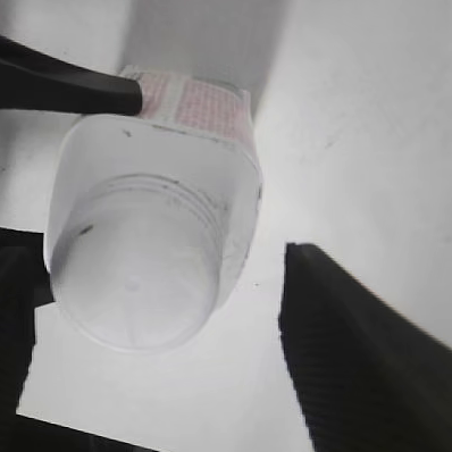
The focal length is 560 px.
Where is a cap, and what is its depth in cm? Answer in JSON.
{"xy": [140, 281], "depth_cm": 12.6}
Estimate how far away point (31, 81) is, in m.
0.147
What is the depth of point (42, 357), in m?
0.302
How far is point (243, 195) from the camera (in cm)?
14.5
